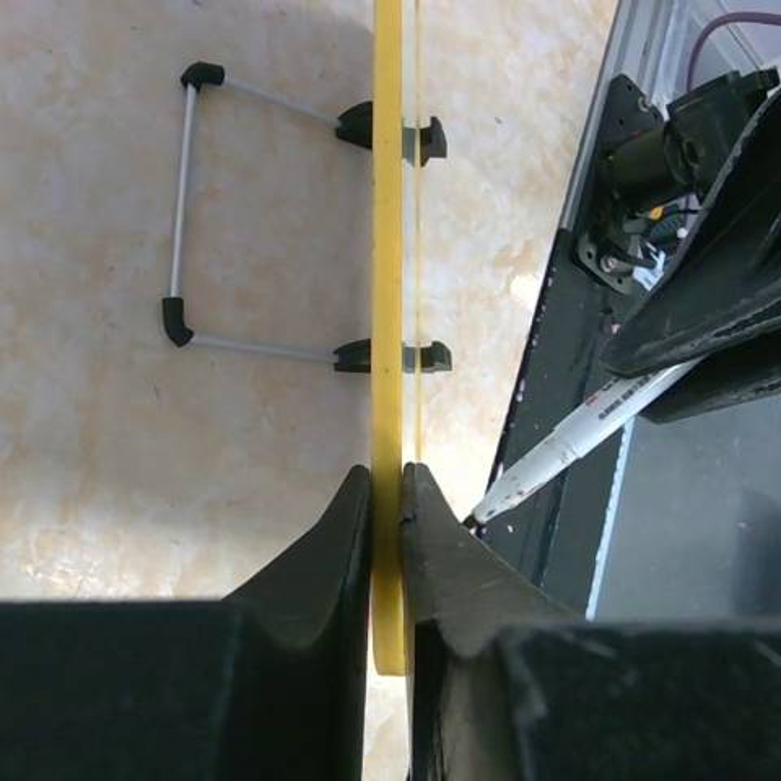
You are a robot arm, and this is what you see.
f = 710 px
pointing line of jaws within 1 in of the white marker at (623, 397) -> no
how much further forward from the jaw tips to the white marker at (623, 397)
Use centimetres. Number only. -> 2.5
